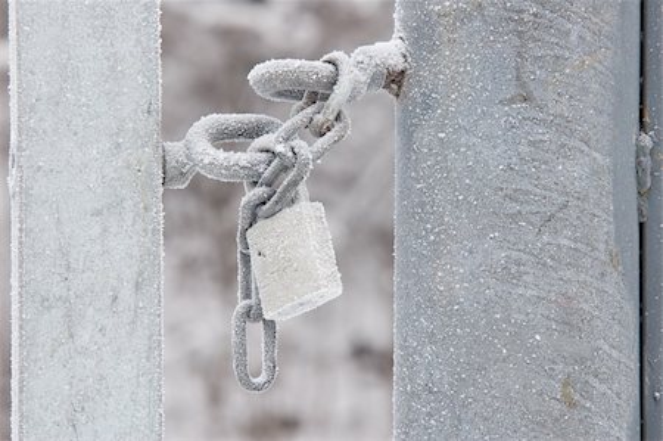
Query: Verify: width of the padlock at column 293, row 261 > 15 mm?
Result: yep
Query: Can you tell how far the metal chain is from the camera?
Result: Roughly 858 mm.
Query: i need the depth for the padlock at column 293, row 261
Result: Estimated at 859 mm.
